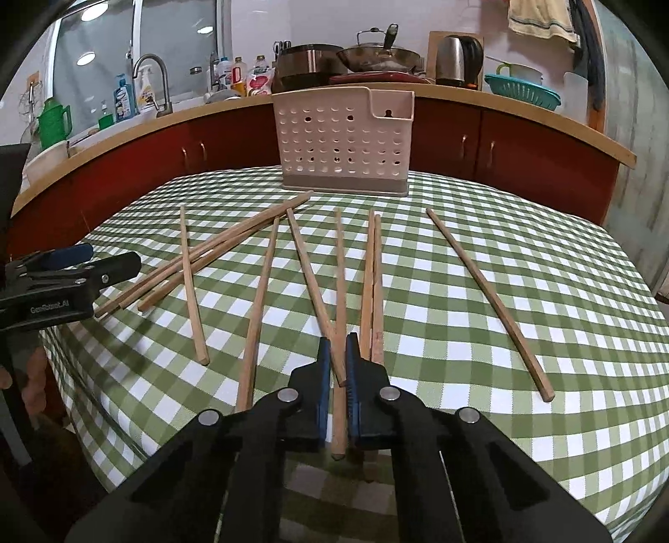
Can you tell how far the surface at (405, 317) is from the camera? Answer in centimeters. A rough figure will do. 16
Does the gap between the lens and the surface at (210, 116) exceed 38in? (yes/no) No.
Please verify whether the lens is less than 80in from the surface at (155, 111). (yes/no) Yes.
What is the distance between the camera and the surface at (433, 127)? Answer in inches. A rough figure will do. 21
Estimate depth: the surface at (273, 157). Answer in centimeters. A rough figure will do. 90
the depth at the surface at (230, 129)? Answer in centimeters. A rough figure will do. 71
